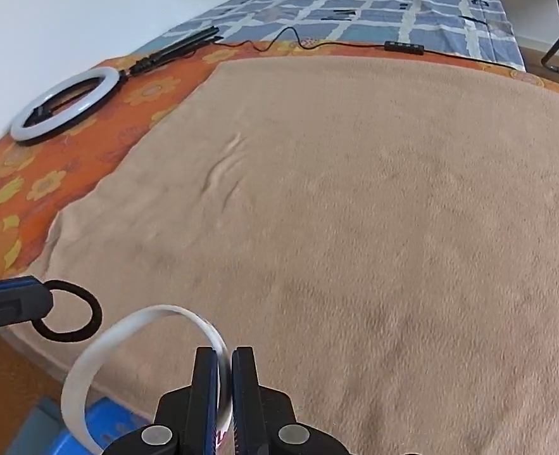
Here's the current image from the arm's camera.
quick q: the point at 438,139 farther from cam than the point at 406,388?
yes
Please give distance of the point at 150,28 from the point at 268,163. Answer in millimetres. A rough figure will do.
929 mm
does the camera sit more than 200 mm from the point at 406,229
yes
